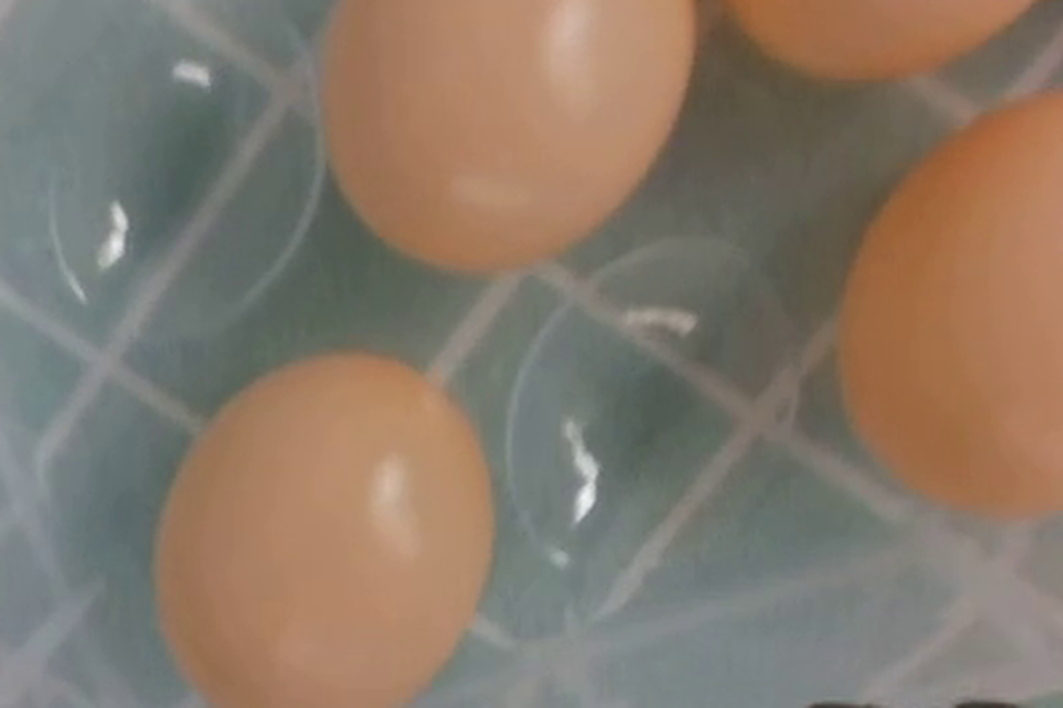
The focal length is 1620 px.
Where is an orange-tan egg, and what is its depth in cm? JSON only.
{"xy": [1002, 300], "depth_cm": 18.0}
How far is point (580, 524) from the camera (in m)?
0.23
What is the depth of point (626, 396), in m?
0.23
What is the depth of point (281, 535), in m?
0.19
